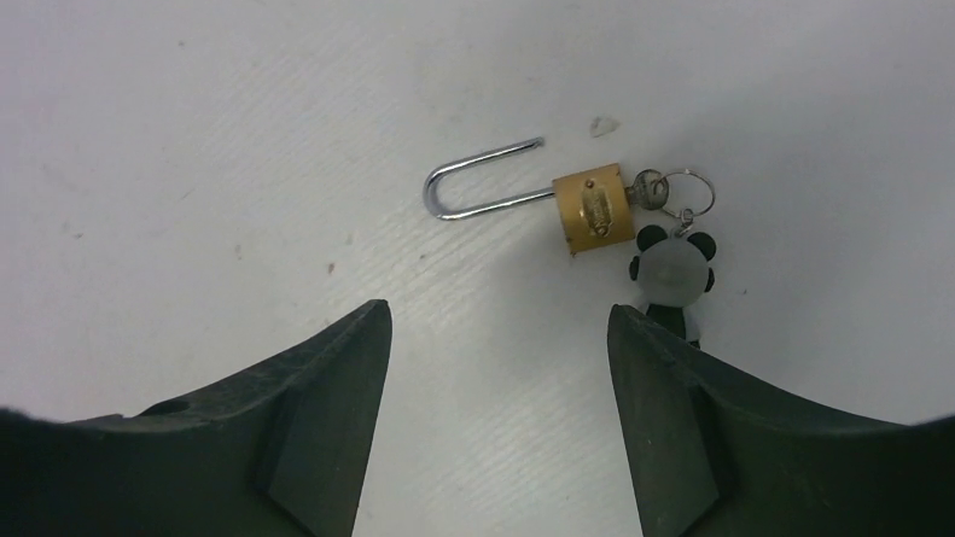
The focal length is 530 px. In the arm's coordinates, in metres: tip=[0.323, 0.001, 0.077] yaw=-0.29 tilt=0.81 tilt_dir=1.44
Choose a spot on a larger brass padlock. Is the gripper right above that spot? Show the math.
Larger brass padlock: at (595, 198)
Where the gripper would land: (527, 279)
Gap right in the picture ≈ 0.028 m
Gap up in the picture ≈ 0.033 m
Picture right, in the arm's axes = (cos(yaw), sin(yaw)) = (cos(-0.29), sin(-0.29)) = (0.958, -0.286)
Picture up, in the arm's axes = (-sin(yaw), cos(yaw)) = (0.286, 0.958)
Move = gap right × picture right + gap up × picture up = 0.028 × (0.958, -0.286) + 0.033 × (0.286, 0.958) = (0.036, 0.024) m
New position = tip + move = (0.323, 0.001) + (0.036, 0.024) = (0.359, 0.025) m
Distance to move = √(0.036² + 0.024²) = 0.043 m
Lined up (within 0.02 m)? 0.043 ≥ 0.02, so no
